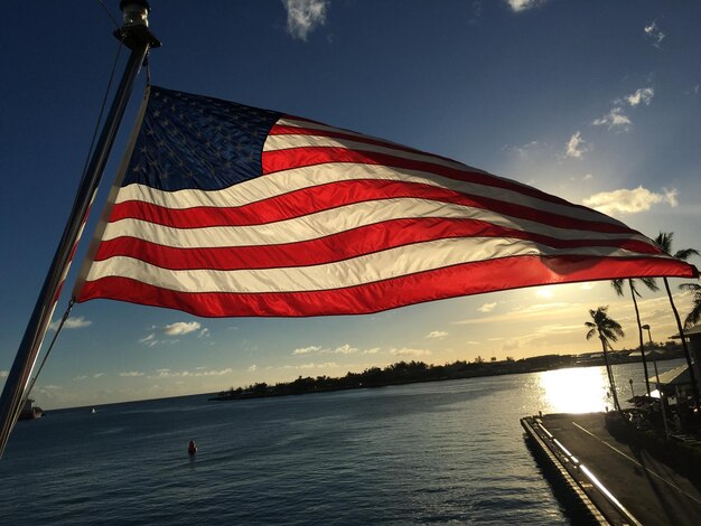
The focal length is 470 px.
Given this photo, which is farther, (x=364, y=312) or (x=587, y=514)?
(x=587, y=514)

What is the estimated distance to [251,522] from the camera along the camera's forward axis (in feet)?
103

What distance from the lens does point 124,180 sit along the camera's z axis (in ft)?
18.7

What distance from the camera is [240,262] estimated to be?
226 inches

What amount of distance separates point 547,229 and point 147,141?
5121 mm

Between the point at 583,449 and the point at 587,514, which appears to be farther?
the point at 583,449

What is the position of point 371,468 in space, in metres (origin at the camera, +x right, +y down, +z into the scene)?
(2.01, 19.89, 45.38)

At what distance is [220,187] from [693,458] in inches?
1017

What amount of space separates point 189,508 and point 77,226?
39.6 meters

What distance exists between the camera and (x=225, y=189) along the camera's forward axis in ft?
19.5

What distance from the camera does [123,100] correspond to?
3904mm

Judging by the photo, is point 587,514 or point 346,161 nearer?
point 346,161

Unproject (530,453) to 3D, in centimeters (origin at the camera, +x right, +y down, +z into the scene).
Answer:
(1703, 1809, 4441)

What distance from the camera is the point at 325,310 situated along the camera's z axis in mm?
5582

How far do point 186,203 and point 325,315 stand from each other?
223 cm

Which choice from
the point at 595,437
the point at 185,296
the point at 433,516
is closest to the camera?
the point at 185,296

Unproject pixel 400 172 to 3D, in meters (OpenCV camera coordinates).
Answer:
(0.65, -1.18, 6.12)

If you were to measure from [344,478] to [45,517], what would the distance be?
81.6 ft

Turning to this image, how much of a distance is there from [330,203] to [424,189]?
1227mm

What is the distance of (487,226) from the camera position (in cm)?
570

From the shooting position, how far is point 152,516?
35.3 m

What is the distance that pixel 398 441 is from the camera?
200 feet

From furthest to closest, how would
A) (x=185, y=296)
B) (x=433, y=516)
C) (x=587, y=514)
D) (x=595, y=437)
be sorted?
(x=595, y=437), (x=433, y=516), (x=587, y=514), (x=185, y=296)
